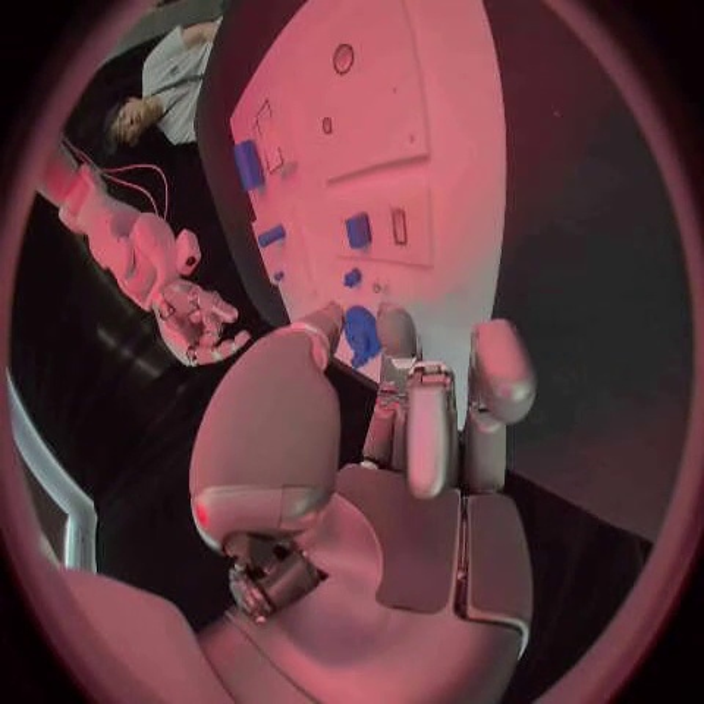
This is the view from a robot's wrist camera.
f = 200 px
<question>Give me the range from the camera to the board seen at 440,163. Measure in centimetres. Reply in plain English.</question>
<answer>About 10.4 centimeters.</answer>
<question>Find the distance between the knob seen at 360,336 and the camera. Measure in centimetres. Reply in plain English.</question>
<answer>Its depth is about 23.7 centimeters.</answer>
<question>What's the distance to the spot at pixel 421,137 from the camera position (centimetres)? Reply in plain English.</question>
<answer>Roughly 9.8 centimeters from the viewpoint.</answer>
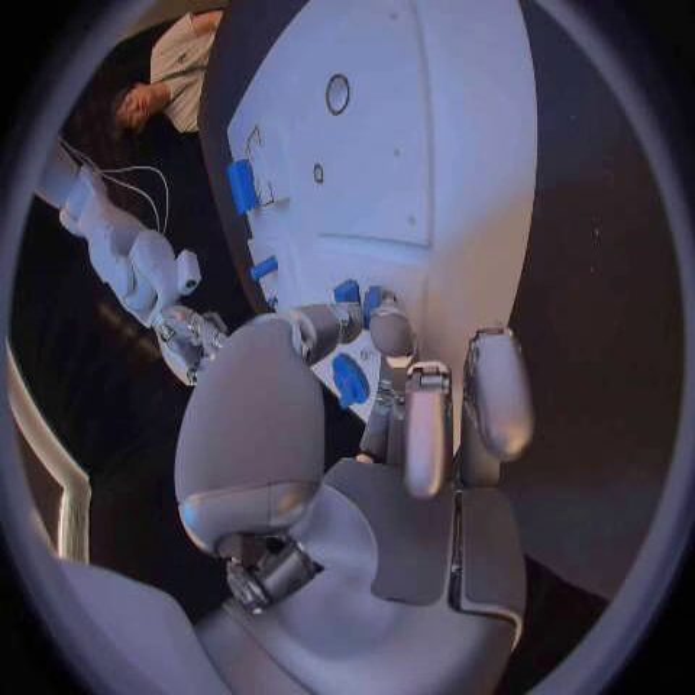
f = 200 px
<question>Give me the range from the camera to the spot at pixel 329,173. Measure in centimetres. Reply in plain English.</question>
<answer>About 12.2 centimeters.</answer>
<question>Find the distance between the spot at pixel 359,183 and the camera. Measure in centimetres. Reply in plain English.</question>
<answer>Its depth is about 11.0 centimeters.</answer>
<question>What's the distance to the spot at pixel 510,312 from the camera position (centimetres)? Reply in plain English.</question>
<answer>Roughly 8.6 centimeters from the viewpoint.</answer>
